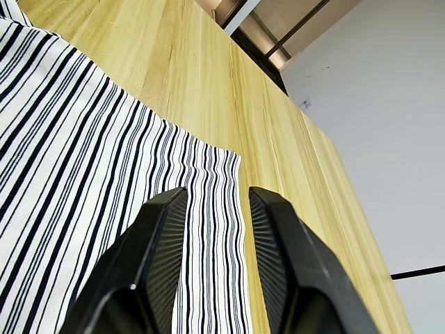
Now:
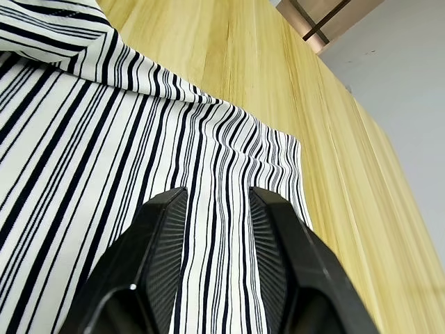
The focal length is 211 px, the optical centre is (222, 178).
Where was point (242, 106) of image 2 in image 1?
[180, 120]
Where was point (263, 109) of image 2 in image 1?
[203, 122]
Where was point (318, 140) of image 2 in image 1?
[258, 148]
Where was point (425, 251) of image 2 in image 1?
[364, 243]
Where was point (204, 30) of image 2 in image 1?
[146, 53]
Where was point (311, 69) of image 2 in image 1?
[256, 86]
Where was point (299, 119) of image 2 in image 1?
[239, 130]
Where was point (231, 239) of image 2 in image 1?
hidden
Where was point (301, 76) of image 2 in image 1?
[245, 92]
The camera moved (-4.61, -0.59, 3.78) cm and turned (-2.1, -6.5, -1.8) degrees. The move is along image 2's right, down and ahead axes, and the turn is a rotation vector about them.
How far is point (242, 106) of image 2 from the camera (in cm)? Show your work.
Same point in image 1: (180, 120)
Lens distortion: small
Corrected for the turn = (180, 120) rotated by (2.1, 6.5, 1.8) degrees = (206, 112)
Disparity in x = 206 - 242 = -36 px
Pixels from centre = 206 - 222 = -16 px
Depth = (focal length × move right - pixels from centre × move ahead) / disparity = (211 × (-4.61) - (-16) × 3.78) / (-36) = (-972.71 - (-60.48)) / (-36) = -912.23 / (-36) = 25.3 cm
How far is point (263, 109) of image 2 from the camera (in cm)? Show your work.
Same point in image 1: (203, 122)
Lens distortion: small
Corrected for the turn = (203, 122) rotated by (2.1, 6.5, 1.8) degrees = (229, 114)
Disparity in x = 229 - 263 = -34 px
Pixels from centre = 229 - 222 = 7 px
Depth = (focal length × move right - pixels from centre × move ahead) / disparity = (211 × (-4.61) - 7 × 3.78) / (-34) = (-972.71 - 26.46) / (-34) = -999.17 / (-34) = 29.4 cm
